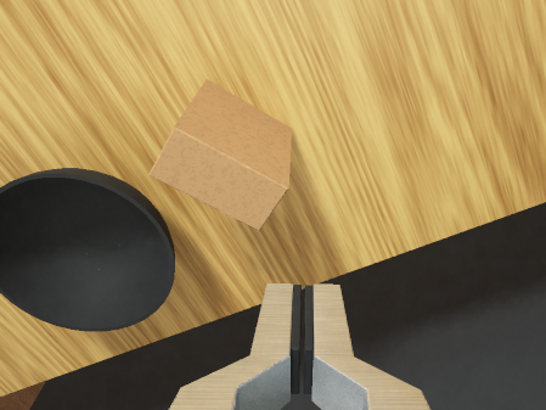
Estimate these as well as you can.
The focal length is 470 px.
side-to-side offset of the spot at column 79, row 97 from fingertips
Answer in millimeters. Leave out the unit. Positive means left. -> +153
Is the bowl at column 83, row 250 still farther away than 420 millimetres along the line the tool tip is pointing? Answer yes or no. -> no
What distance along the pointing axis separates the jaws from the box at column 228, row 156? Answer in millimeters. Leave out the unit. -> 108
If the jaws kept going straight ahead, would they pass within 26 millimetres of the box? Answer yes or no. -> no
